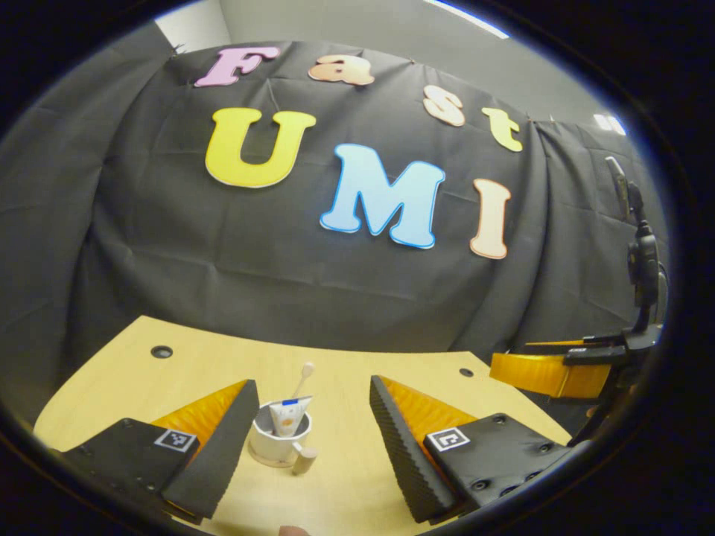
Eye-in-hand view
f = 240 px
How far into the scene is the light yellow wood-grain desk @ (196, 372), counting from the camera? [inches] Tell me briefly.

I'd estimate 15.0 in.

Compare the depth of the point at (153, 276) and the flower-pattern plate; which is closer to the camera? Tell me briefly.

No flower-pattern plate in view, so I can't say.

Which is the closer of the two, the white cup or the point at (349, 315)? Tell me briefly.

The white cup, it seems.

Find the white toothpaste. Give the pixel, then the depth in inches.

(289, 414), 8.7 in

